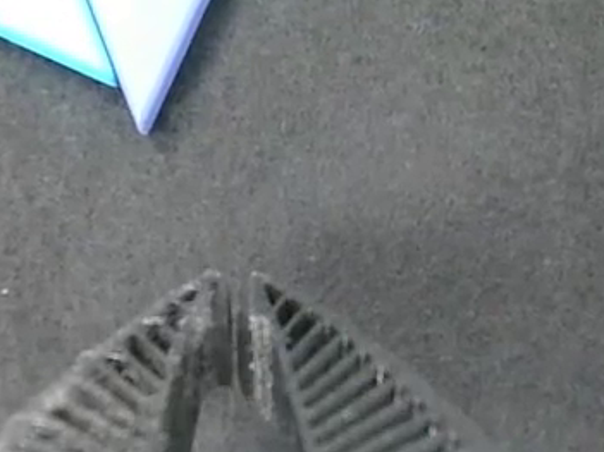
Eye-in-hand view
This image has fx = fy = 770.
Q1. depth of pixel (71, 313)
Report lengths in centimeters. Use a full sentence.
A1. In camera coordinates, pixel (71, 313) has a depth of 14.7 cm.

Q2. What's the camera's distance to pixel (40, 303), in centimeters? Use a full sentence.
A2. From the lens, pixel (40, 303) is about 14.7 cm away.

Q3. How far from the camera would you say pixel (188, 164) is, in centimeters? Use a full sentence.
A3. Pixel (188, 164) sits 15.1 cm from the camera.

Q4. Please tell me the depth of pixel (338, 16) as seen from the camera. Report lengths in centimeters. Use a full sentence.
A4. The camera is separated from pixel (338, 16) by 15.6 cm.

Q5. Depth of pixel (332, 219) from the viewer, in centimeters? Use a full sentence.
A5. In camera coordinates, pixel (332, 219) has a depth of 15.2 cm.

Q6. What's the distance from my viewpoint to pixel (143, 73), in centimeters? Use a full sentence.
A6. Relative to the camera, pixel (143, 73) sits at a depth of 14.3 cm.

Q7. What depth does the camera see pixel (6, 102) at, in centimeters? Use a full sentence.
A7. Along the camera's viewing axis, pixel (6, 102) is 14.9 cm out.

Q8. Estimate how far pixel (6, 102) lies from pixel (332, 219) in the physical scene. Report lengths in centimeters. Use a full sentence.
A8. The estimated distance from pixel (6, 102) to pixel (332, 219) is 6.7 cm.

